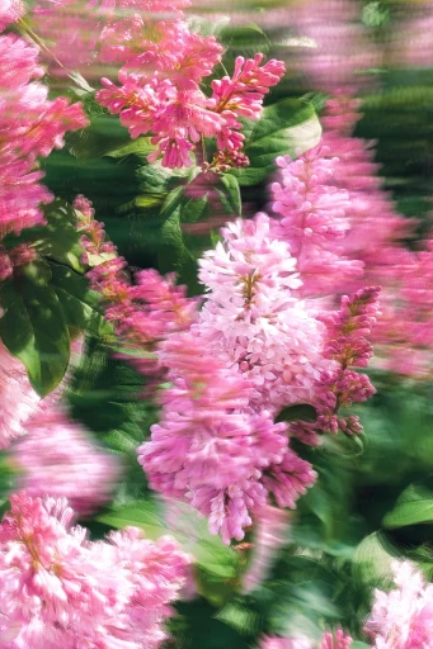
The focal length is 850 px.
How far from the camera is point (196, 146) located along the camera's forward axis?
554 mm

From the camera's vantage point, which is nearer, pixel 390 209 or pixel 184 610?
pixel 390 209

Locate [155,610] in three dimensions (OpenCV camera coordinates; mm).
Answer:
(-35, 166, 483)

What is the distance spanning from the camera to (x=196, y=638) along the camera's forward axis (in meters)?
0.56

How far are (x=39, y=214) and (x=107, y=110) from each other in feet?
0.30

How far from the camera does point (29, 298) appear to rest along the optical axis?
0.52 metres

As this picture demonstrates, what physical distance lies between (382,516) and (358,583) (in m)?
0.05

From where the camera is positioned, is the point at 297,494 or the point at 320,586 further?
the point at 320,586

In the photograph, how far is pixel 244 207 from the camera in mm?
577

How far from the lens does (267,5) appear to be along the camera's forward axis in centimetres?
44

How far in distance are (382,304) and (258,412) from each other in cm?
9

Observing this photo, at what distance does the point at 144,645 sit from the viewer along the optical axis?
50cm

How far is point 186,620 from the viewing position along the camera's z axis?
56 cm

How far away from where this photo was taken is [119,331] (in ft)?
1.56

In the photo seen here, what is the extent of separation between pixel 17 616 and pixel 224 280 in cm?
22

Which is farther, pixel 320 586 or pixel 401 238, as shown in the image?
pixel 320 586

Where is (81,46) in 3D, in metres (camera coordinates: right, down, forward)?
(-0.07, -0.15, 0.47)

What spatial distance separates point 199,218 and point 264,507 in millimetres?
187

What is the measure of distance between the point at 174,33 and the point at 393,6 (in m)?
0.11

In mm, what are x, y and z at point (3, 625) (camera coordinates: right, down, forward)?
(-122, 173, 480)

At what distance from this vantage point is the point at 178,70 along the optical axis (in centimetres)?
48
